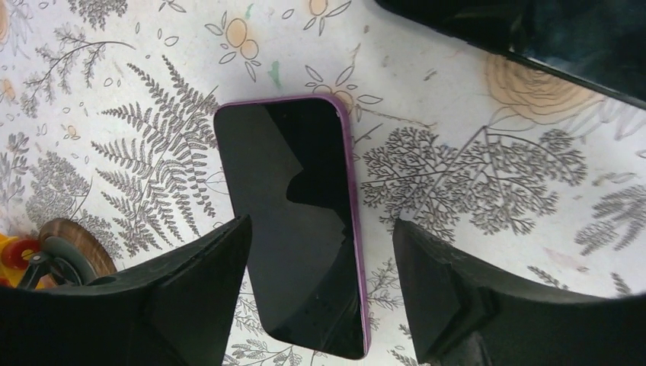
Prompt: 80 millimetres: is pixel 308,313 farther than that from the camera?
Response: yep

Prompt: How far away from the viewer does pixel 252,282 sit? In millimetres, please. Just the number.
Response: 201

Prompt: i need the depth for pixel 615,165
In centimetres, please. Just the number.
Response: 11.5

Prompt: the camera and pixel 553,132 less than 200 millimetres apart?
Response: yep

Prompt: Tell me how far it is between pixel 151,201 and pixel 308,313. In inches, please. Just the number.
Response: 5.0

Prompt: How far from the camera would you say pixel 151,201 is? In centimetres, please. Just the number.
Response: 21.9

